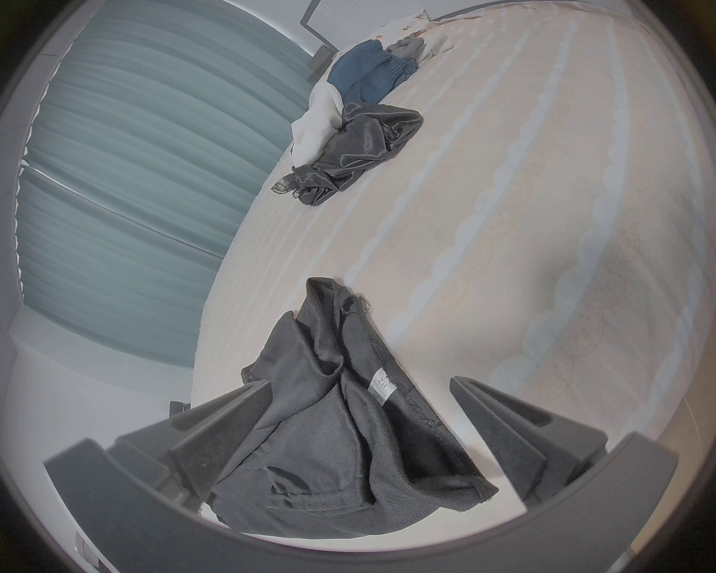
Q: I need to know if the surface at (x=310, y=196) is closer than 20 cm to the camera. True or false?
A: false
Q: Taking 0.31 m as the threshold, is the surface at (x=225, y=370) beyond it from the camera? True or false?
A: true
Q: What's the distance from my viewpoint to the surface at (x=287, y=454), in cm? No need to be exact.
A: ~16 cm
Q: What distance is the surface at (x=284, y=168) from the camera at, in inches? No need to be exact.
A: ~27 in
